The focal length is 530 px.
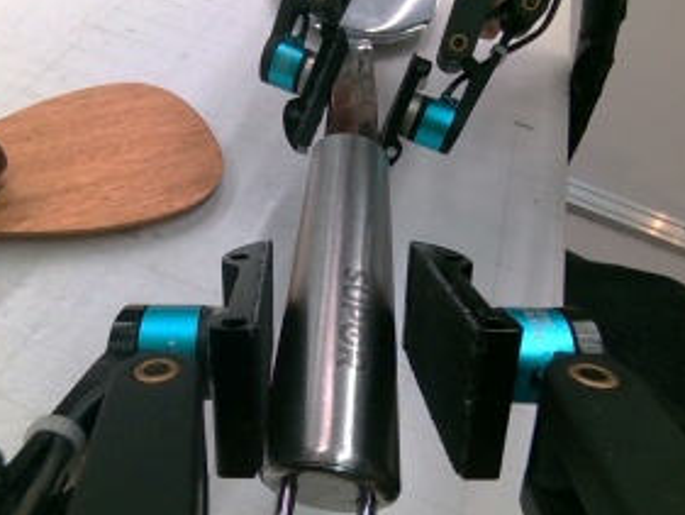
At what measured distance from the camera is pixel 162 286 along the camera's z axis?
0.581ft

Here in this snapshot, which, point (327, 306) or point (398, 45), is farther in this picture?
point (398, 45)

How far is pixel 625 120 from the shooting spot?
1.457 meters

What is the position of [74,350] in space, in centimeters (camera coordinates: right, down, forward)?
(-8.4, 2.9, 15.7)

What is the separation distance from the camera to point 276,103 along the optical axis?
24.6cm

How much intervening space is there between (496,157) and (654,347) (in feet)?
0.414

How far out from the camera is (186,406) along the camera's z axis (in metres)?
0.058

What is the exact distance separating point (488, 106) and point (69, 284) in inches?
8.62

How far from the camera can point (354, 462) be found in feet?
0.236

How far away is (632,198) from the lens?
4.177 ft

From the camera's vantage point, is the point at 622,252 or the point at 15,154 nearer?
the point at 15,154

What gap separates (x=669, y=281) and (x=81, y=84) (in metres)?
0.326

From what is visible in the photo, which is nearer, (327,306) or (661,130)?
(327,306)

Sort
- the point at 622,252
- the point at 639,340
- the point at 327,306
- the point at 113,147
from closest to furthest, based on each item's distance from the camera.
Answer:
1. the point at 327,306
2. the point at 113,147
3. the point at 639,340
4. the point at 622,252

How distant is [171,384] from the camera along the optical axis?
62 millimetres

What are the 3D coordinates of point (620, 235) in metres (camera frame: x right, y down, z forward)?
(0.597, -0.047, 1.206)

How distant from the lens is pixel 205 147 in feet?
0.685

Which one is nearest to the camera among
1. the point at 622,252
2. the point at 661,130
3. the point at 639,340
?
the point at 639,340

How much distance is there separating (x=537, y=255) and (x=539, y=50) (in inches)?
6.36

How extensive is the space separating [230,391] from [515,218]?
0.190 m

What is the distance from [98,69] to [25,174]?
8.0 centimetres

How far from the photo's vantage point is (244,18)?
28.2 cm

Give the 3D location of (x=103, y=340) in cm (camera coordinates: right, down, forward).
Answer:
(-7.6, 2.6, 16.1)
